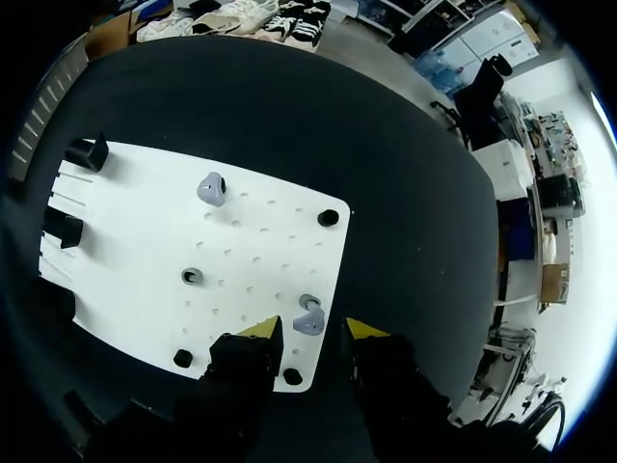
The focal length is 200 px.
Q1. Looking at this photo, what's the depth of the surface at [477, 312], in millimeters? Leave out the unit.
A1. 244

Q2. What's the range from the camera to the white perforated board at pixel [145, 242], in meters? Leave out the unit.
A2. 0.104

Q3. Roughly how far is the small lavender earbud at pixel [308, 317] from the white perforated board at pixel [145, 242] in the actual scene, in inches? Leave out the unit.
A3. 4.7

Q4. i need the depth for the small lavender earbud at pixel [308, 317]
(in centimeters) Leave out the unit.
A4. 10.8

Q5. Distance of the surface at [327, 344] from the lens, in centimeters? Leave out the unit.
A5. 15.0

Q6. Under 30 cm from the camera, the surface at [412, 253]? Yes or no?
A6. Yes

